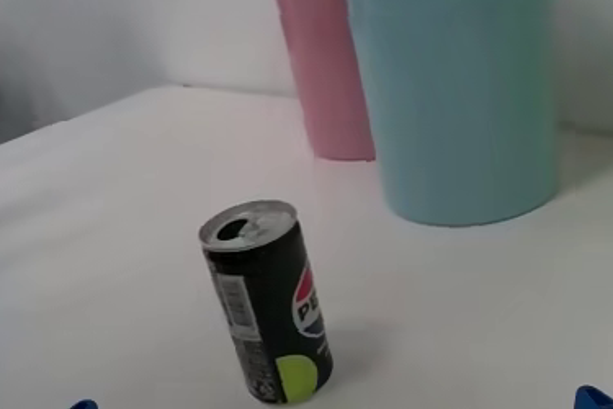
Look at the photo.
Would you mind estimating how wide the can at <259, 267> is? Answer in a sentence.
It's about 2in across.

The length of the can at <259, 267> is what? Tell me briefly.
Approximately 4in.

